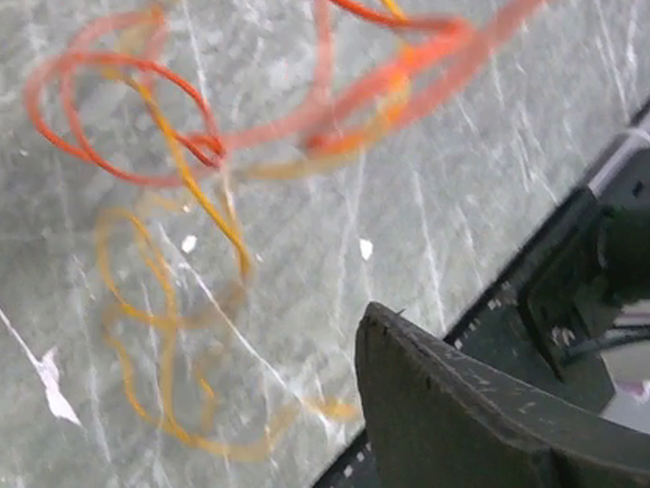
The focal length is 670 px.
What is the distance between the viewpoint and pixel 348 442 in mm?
350

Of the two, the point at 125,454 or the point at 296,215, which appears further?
the point at 296,215

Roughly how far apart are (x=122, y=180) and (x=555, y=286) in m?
0.29

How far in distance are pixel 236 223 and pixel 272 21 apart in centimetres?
10.5

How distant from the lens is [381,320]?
0.442 feet

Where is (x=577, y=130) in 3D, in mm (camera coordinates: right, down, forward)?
(171, -79, 503)

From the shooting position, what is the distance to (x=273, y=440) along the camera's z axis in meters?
0.32

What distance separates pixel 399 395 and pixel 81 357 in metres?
0.18

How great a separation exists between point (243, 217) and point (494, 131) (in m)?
0.20

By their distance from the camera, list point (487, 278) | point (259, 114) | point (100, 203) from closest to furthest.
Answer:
point (100, 203) < point (259, 114) < point (487, 278)

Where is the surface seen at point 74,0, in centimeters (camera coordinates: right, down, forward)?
(-10.5, -10.2, 26.6)

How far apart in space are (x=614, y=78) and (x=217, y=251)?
0.37m

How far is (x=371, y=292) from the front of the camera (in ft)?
1.20

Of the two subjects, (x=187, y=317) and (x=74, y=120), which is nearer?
(x=74, y=120)

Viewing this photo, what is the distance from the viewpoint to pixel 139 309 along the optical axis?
0.28 metres

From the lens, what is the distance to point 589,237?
480 millimetres

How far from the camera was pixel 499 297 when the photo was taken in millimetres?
434

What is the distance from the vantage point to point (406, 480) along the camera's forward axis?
118mm

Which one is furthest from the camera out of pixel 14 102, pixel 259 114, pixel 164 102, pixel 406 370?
pixel 259 114

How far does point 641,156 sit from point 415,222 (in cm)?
23.8

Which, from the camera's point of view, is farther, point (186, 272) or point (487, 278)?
point (487, 278)

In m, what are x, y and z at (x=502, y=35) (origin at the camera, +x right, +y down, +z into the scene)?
(0.110, -0.134, 0.455)

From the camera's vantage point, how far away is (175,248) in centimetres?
29.1
